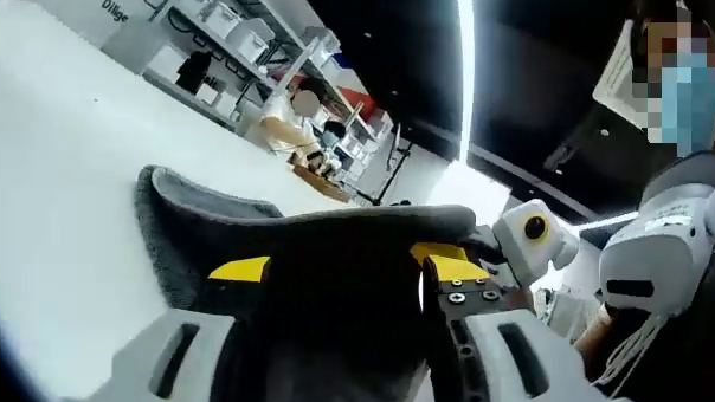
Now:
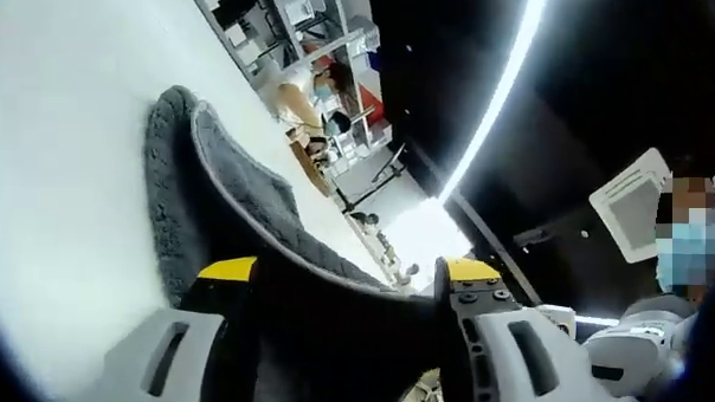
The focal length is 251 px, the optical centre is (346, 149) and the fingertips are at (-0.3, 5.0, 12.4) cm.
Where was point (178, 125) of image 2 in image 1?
[153, 190]
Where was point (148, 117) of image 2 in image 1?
[134, 194]
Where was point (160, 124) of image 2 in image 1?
[141, 196]
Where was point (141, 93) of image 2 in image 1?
[125, 180]
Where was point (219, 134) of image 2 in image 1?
[187, 186]
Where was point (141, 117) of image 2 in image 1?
[129, 196]
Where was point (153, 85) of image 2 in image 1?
[133, 170]
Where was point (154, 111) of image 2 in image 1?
[136, 188]
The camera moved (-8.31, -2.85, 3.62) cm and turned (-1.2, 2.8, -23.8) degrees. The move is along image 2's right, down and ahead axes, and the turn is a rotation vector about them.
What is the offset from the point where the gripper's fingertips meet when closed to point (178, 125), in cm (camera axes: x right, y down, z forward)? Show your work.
In image 1: (153, 190)
Lens distortion: too large to triangulate
Estimated depth ≈ 13.6 cm
Right of the camera ≈ -10.9 cm
Down from the camera ≈ -1.6 cm
Offset = (right, down, depth) − fingertips = (-10.9, -1.6, 13.6) − (-0.3, 5.0, 12.4) = (-10.6, -6.6, 1.2) cm
Would the fingertips close on that exact spot? no
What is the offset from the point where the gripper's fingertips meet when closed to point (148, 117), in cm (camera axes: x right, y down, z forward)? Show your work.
In image 1: (134, 194)
Lens distortion: too large to triangulate
Estimated depth ≈ 14.3 cm
Right of the camera ≈ -14.7 cm
Down from the camera ≈ -2.4 cm
Offset = (right, down, depth) − fingertips = (-14.7, -2.4, 14.3) − (-0.3, 5.0, 12.4) = (-14.4, -7.4, 1.9) cm
Would the fingertips close on that exact spot? no
